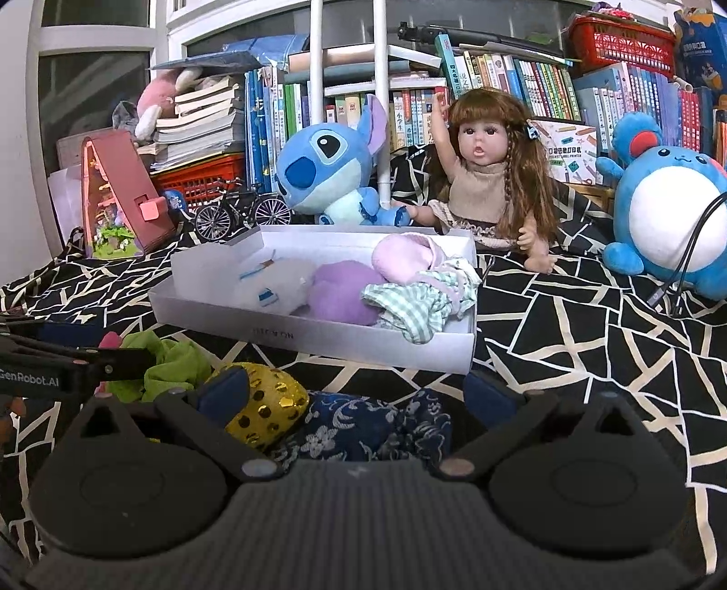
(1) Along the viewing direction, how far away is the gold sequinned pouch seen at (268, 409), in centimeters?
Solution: about 14.8 centimeters
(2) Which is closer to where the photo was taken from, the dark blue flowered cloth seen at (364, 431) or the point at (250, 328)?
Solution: the dark blue flowered cloth seen at (364, 431)
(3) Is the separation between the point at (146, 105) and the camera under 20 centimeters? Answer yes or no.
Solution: no
